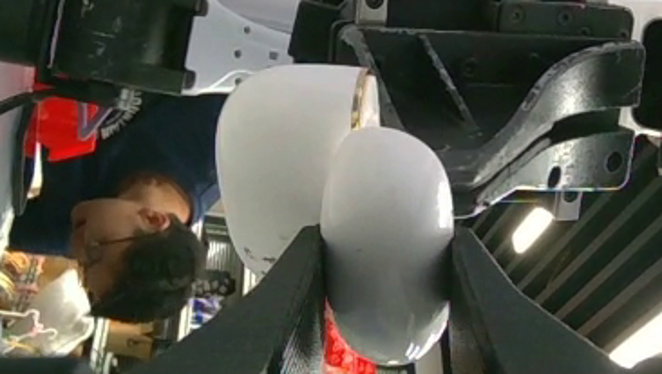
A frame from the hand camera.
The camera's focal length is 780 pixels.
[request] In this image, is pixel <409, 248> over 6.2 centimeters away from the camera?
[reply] yes
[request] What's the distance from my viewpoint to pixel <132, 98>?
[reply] 48.7 centimeters
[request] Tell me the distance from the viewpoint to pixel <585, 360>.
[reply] 8.1 centimeters
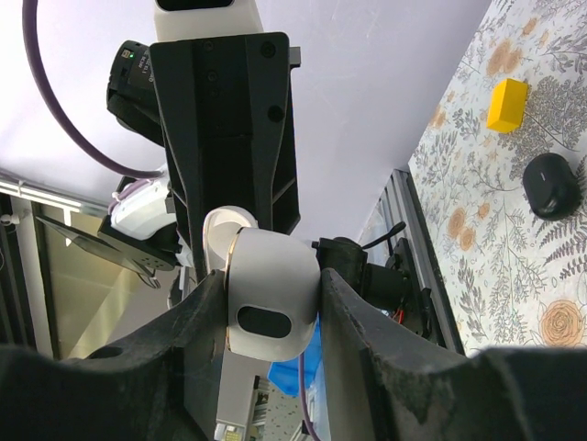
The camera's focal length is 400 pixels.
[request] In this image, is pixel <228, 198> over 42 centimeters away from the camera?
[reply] no
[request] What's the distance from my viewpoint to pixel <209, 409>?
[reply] 9.6 centimeters
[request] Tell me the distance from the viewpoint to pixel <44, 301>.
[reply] 346.4 centimeters
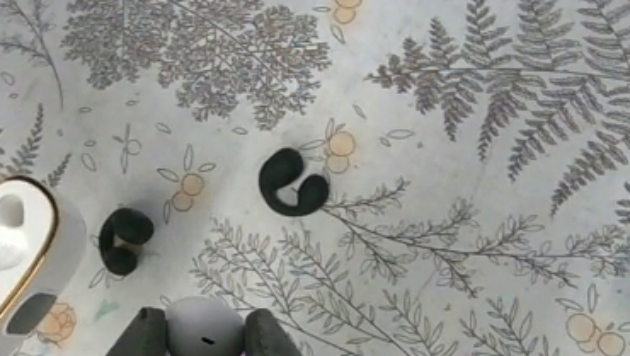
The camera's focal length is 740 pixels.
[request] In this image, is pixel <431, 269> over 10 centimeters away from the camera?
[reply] yes
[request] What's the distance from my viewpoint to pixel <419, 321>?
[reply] 26.8 centimeters
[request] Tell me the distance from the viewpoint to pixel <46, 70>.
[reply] 31.8 centimeters
